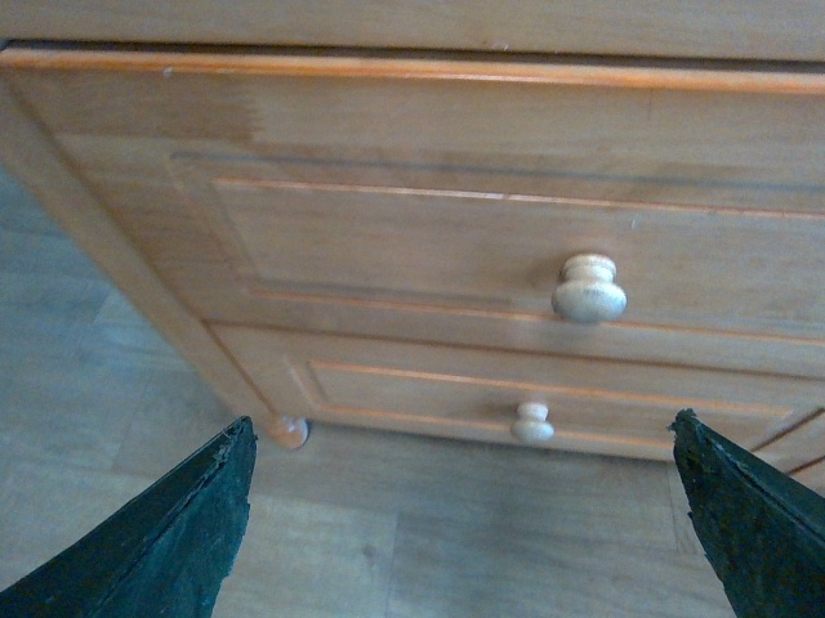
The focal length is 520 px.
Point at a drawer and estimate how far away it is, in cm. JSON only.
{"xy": [614, 408], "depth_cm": 29.7}
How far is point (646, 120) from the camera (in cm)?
13.4
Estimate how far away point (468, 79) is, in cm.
13.2
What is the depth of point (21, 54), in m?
0.15
